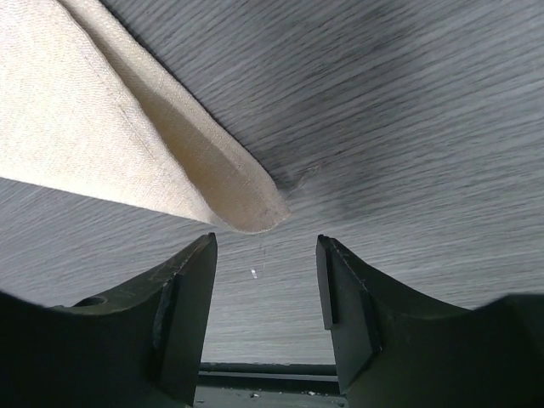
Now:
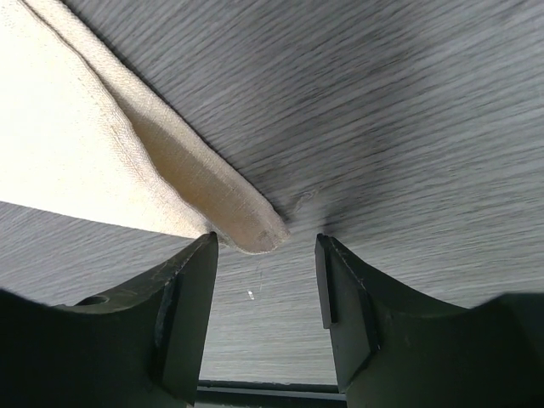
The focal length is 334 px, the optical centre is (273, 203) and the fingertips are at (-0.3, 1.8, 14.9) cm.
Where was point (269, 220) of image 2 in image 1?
[272, 198]
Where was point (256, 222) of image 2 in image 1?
[258, 199]
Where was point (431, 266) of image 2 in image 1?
[429, 241]
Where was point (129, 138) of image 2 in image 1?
[138, 117]
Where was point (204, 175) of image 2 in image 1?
[211, 152]
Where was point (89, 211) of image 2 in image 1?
[97, 189]
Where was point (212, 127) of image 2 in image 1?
[220, 103]
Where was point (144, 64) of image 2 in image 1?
[156, 41]
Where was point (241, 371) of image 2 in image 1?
[242, 353]
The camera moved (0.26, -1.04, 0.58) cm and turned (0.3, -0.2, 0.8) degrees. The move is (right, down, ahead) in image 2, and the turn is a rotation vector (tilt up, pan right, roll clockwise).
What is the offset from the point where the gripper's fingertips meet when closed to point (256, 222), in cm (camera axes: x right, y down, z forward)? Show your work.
Match in image 1: (258, 199)
Lens distortion: small
With the camera's turn undone = (258, 199) rotated by (-0.3, 0.2, -0.8) degrees = (259, 201)
Disparity in y = 201 - 222 = -21 px
Pixels from centre = 201 - 203 = -2 px
Depth = (focal length * move down - pixels from centre * move ahead) / disparity = (334 * (-1.04) - (-2) * 0.58) / (-21) = (-347.36 - (-1.16)) / (-21) = -346.2 / (-21) = 16.5 cm
Right of the camera = (x - centre x) * depth / focal length = (256 - 273) * 16.5 / 334 = -0.8 cm
Down from the camera = (y - centre y) * depth / focal length = (222 - 203) * 16.5 / 334 = 0.9 cm
Offset = (right, down, depth) - fingertips = (-0.8, 0.9, 16.5) - (-0.3, 1.8, 14.9) = (-0.5, -0.9, 1.6) cm
Would closing now pinch that exact spot? no
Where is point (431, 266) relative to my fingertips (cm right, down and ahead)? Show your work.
Match in image 1: (429, 241)
Lens distortion: small
With the camera's turn undone = (429, 241) rotated by (-0.3, 0.2, -0.8) degrees = (431, 241)
Disparity in y = 241 - 266 = -25 px
Pixels from centre = 241 - 203 = 38 px
Depth = (focal length * move down - pixels from centre * move ahead) / disparity = (334 * (-1.04) - 38 * 0.58) / (-25) = (-347.36 - 22.04) / (-25) = -369.4 / (-25) = 14.8 cm
Right of the camera = (x - centre x) * depth / focal length = (431 - 273) * 14.8 / 334 = 7.0 cm
Down from the camera = (y - centre y) * depth / focal length = (266 - 203) * 14.8 / 334 = 2.8 cm
Offset = (right, down, depth) - fingertips = (7.0, 2.8, 14.8) - (-0.3, 1.8, 14.9) = (7.3, 1.0, -0.1) cm
Would closing now pinch that exact spot? no
